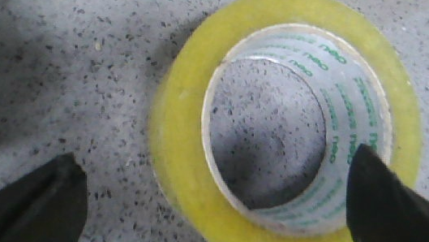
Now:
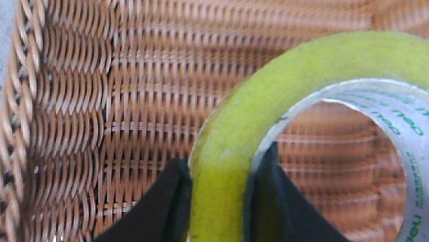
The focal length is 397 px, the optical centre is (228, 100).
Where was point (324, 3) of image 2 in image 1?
out of view
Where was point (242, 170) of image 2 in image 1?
moved
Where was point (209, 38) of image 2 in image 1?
out of view
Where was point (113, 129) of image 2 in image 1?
out of view
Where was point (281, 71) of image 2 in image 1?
moved
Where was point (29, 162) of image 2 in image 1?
out of view
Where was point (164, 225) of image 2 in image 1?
on the gripper
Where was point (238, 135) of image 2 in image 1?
moved
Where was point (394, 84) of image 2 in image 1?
moved
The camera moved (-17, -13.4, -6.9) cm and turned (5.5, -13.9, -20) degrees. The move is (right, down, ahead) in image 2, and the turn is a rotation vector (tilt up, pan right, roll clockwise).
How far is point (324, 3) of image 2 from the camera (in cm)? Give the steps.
Match in image 1: out of view, so can't triangulate
Depth ≈ 27.2 cm
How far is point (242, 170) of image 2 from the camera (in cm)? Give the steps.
Match in image 1: it moved, so can't triangulate
Depth ≈ 11.2 cm
